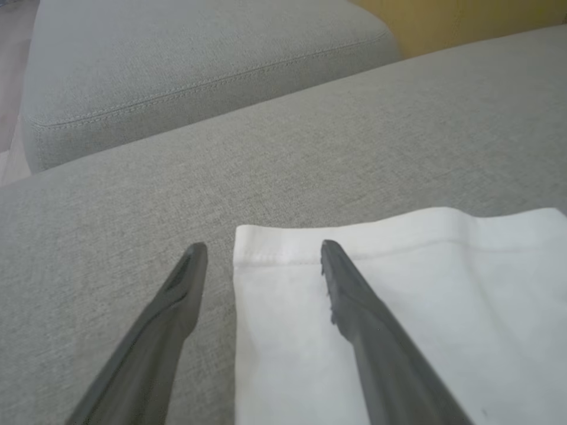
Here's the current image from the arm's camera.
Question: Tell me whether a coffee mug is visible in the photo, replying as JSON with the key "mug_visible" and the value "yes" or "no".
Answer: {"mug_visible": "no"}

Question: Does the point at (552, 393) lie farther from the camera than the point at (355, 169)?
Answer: No

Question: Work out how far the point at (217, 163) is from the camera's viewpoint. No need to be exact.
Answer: 7 inches

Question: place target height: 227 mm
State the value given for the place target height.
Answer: 227 mm

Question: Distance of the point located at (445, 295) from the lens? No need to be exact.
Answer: 4 inches

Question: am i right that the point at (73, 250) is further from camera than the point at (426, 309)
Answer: Yes

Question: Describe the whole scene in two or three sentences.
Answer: A piece of white fabric with a stitched hem lies on a grey upholstered surface that looks like a sofa seat. Two dark gripper fingers reach in from the bottom, near the fabric's left edge. Behind it are a lighter grey cushion-like section with a stitched seam and a bit of yellow material.

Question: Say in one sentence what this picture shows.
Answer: A gripper with two dark fingers is held over the edge of a white cloth lying on grey upholstery.

